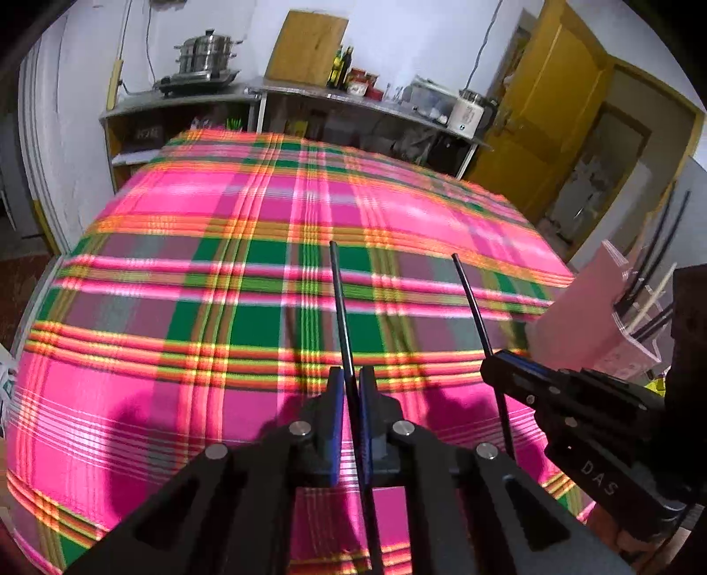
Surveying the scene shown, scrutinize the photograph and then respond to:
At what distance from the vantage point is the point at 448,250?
0.303 meters

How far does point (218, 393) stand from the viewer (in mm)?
147

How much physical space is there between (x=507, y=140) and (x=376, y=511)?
5.490ft

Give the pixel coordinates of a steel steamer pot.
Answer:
(208,53)

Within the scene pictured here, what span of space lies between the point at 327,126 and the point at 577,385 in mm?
1487

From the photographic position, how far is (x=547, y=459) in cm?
16.3

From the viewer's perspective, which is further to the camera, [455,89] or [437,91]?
[455,89]

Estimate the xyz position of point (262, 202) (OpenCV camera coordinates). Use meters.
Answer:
(-0.096, -0.112, 0.274)

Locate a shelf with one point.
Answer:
(177,104)

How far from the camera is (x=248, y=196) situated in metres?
0.276

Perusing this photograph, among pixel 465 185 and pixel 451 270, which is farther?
pixel 465 185

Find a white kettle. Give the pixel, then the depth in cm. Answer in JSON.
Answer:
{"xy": [469, 111], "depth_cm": 92.9}

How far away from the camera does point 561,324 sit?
212mm

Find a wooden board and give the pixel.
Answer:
[309,49]

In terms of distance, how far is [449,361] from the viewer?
8.16 inches

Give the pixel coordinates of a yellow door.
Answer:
(566, 115)

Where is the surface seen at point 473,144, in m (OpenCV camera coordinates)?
(0.615, -0.790, 1.078)

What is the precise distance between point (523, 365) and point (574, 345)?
126 mm

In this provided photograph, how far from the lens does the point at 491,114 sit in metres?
0.946

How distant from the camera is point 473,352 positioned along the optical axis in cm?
21.9

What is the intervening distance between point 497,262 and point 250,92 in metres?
1.050

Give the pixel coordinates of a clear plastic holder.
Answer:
(617,322)

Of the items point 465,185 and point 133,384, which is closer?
point 133,384
